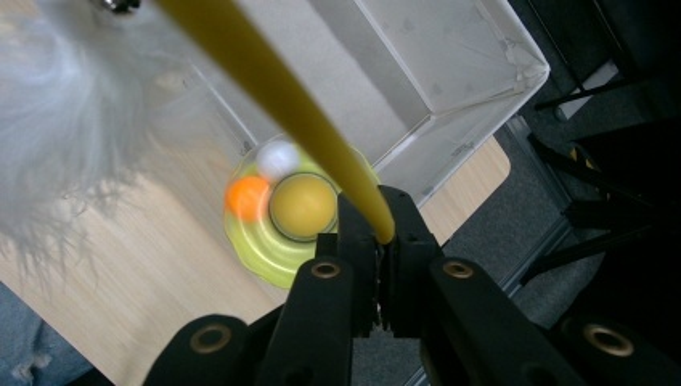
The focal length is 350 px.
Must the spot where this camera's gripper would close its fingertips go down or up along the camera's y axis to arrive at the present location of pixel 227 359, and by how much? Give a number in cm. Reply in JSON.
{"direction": "down", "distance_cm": 1.9}

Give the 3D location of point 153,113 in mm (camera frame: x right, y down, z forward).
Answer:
(-220, -94, 410)

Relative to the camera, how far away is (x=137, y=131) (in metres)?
0.406

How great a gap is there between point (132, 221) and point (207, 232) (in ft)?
0.277

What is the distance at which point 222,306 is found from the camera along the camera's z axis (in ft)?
1.412

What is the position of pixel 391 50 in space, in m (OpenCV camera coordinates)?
(0.073, -0.202, 0.496)

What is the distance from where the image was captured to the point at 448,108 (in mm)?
480

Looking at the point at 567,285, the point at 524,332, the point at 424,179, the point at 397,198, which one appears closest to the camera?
the point at 524,332

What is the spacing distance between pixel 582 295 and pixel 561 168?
20.02 inches

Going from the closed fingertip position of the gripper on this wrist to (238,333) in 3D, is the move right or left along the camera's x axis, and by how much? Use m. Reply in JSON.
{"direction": "left", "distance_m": 0.026}

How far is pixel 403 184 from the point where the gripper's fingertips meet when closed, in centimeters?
25.3

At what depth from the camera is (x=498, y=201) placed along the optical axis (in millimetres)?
1320

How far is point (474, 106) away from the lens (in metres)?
0.423

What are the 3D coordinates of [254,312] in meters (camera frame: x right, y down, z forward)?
(-0.108, 0.152, 0.441)

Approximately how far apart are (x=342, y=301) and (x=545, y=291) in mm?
1590

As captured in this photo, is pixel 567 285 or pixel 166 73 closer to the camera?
pixel 166 73

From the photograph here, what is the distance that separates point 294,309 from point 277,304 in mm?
413

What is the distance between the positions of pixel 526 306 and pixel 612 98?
97.7 cm

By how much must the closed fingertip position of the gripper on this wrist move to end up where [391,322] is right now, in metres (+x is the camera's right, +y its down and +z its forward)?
(0.003, 0.024, -0.030)

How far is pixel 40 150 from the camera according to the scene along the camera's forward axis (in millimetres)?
376

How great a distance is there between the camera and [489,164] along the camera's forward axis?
55.1 centimetres

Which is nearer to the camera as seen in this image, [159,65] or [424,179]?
[424,179]

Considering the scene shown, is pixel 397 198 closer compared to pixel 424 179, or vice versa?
pixel 397 198

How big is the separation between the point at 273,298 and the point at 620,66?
122.8 cm

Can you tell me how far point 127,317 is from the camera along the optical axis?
1.314 feet

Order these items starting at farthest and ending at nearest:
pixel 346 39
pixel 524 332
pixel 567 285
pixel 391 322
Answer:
pixel 567 285, pixel 346 39, pixel 391 322, pixel 524 332

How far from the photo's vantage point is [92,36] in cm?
38.2
